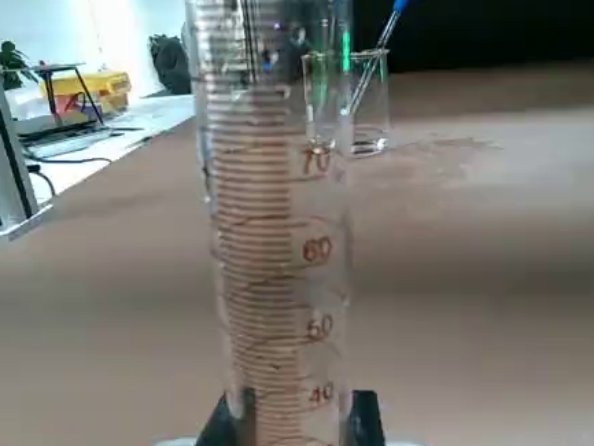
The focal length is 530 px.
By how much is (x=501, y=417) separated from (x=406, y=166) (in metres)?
0.409

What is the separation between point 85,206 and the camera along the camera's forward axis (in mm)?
577

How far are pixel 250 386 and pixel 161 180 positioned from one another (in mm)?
557

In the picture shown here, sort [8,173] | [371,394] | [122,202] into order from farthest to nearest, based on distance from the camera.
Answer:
[122,202] → [8,173] → [371,394]

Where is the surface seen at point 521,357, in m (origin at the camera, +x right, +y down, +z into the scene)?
(0.109, 0.065, 0.248)

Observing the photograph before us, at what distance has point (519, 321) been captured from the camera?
0.906 feet

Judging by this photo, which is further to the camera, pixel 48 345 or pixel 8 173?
pixel 8 173

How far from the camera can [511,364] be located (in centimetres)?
24.3

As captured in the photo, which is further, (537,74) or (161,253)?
(537,74)

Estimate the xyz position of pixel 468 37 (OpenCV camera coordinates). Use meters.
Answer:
(0.489, -0.527, 1.503)

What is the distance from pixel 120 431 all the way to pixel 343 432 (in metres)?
0.146

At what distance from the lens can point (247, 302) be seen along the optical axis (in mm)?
111

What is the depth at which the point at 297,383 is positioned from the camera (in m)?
0.115

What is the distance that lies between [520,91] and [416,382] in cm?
93.0

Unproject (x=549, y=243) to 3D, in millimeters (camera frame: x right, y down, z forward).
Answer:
(178, 15, 364)

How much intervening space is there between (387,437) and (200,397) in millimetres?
91

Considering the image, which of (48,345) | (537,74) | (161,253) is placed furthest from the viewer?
(537,74)

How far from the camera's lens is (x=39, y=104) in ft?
3.871

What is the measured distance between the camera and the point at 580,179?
19.13 inches

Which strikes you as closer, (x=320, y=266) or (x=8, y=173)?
(x=320, y=266)

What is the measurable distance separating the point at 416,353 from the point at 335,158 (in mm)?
182

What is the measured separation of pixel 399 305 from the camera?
0.309 meters

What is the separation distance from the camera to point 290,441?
119mm
